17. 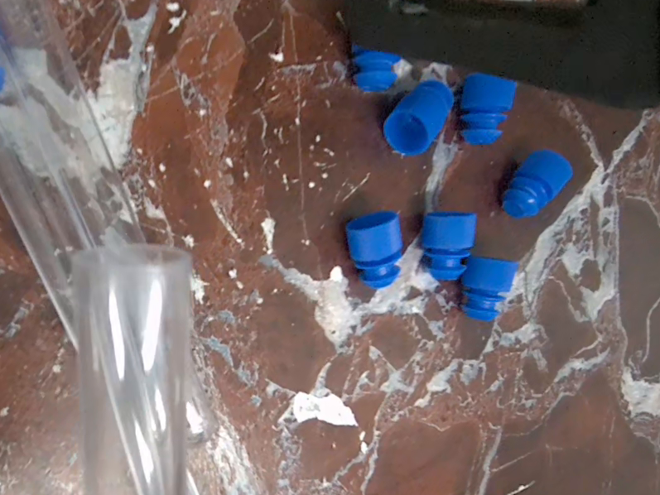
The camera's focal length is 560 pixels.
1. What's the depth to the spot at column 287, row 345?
Approximately 18.2 cm.
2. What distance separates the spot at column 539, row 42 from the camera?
Approximately 15.5 cm.
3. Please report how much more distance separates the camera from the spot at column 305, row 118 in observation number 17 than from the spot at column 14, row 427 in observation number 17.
Approximately 6.3 cm.
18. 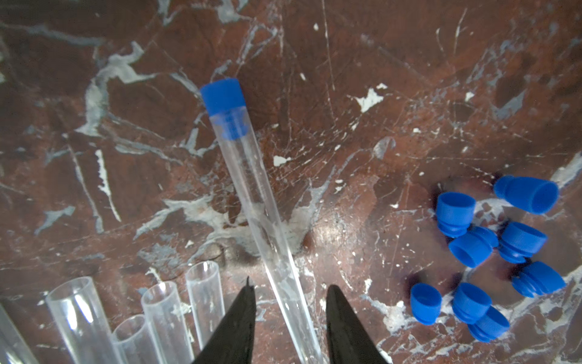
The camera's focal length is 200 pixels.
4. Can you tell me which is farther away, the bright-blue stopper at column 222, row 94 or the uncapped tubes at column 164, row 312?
The uncapped tubes.
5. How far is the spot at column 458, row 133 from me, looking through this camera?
Approximately 10.6 cm.
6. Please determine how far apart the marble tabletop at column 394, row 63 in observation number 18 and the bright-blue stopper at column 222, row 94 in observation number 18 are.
Approximately 7.7 cm.
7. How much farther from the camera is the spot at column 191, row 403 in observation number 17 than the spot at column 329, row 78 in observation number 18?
6.7 cm.
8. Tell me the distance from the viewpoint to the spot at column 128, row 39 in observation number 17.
Approximately 15.1 cm.
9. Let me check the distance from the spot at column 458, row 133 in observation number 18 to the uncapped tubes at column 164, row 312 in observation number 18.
Approximately 18.1 cm.
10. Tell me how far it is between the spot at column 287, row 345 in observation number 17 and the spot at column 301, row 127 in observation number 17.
Approximately 6.4 cm.
